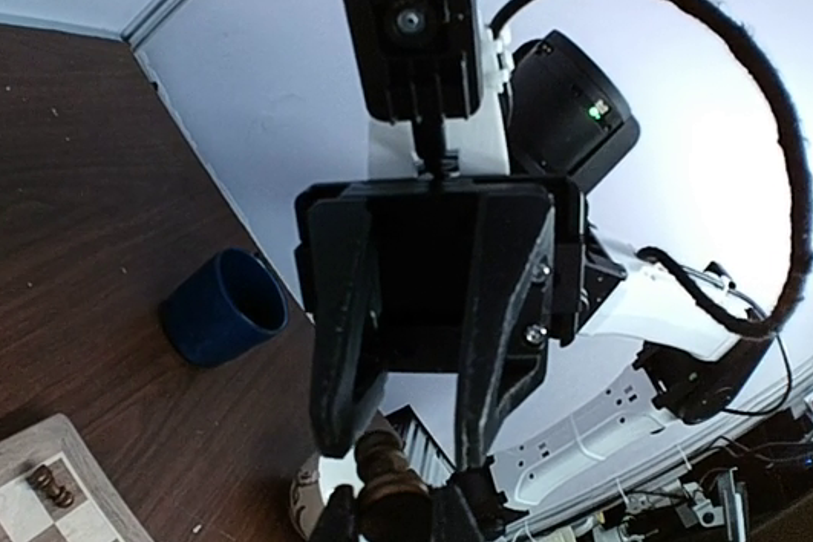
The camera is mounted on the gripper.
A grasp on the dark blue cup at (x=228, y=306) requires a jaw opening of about 8.0 centimeters.
